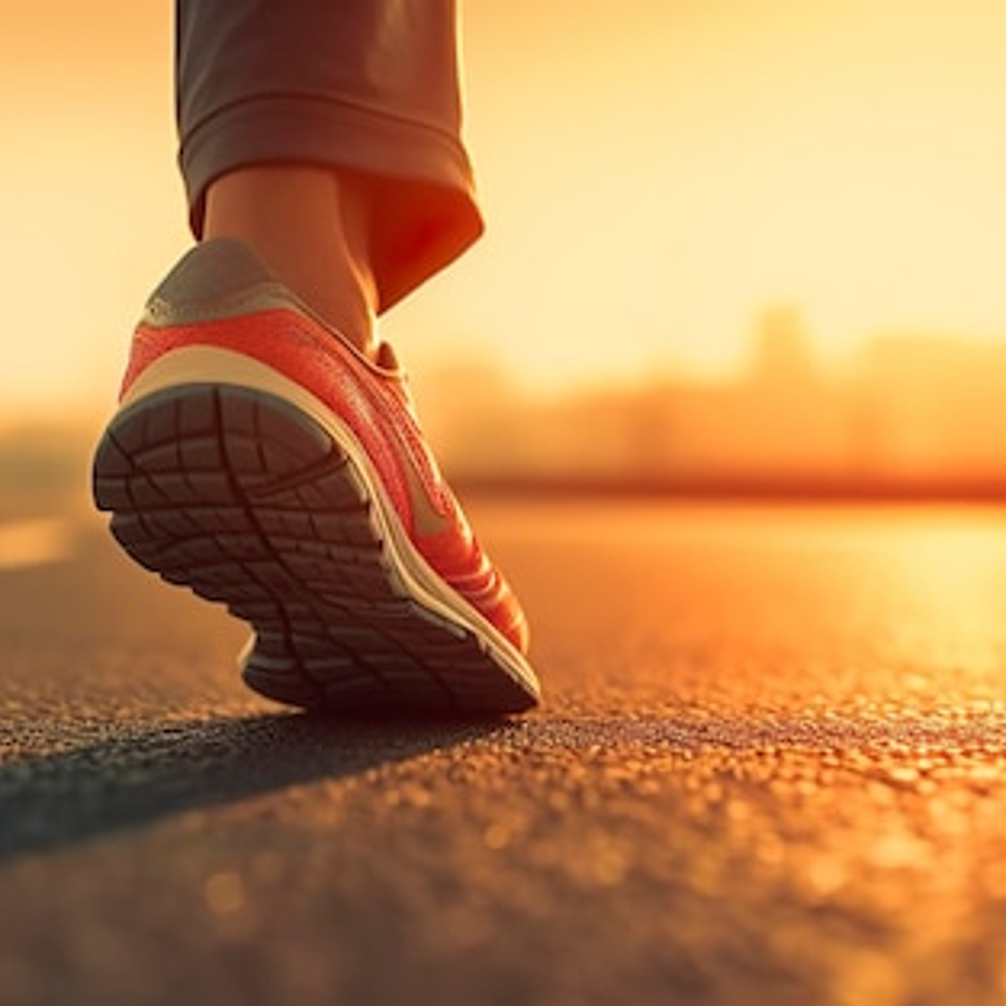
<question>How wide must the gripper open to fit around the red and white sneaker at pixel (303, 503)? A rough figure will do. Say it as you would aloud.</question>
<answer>twelve centimetres</answer>
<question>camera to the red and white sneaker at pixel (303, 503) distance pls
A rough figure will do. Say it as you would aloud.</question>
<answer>one hundred one centimetres</answer>
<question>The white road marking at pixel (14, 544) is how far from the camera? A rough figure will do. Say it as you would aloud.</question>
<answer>three hundred sixty-two centimetres</answer>
